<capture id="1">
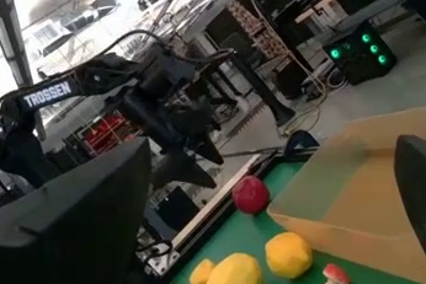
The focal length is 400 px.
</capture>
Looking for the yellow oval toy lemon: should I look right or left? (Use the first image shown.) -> Right.
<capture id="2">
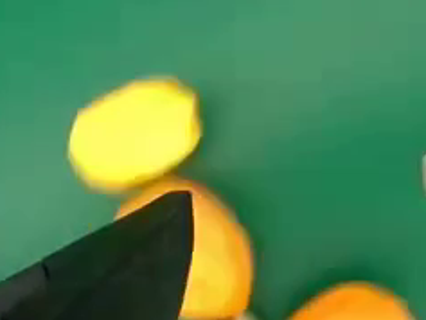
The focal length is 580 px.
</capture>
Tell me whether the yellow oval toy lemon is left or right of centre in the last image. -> Left.
